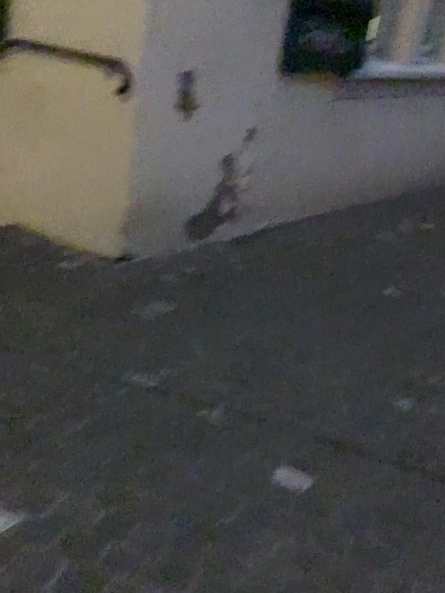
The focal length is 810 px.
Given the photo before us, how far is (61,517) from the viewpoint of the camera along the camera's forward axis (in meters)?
2.06

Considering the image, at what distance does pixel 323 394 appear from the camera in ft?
9.77

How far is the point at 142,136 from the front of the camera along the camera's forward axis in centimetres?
367

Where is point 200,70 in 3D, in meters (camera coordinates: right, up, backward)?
(-0.10, 1.05, -3.86)

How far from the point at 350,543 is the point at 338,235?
9.84 ft

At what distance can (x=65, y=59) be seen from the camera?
3.66 meters

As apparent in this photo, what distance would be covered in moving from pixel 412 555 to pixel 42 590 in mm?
982

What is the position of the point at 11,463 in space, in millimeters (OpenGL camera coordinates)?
(-579, -459, -2248)

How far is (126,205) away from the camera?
12.2ft

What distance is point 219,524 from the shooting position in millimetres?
2136

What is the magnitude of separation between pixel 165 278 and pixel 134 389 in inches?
43.9

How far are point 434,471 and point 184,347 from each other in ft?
3.46

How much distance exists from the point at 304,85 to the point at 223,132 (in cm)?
77

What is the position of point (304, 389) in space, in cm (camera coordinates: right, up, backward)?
(30, -35, -298)

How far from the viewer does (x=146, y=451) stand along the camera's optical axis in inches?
94.7

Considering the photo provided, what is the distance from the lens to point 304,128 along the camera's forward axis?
4.82 m

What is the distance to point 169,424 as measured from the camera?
101 inches
